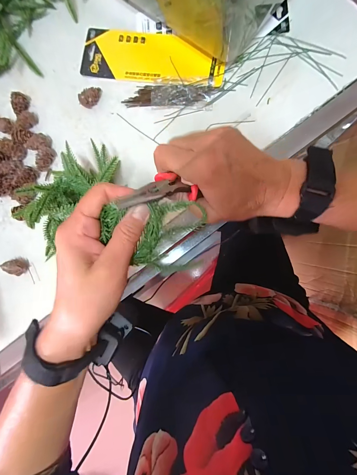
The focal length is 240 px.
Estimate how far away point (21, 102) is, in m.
0.367
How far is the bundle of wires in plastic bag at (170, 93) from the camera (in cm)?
34.5
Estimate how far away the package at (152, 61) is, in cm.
35.8
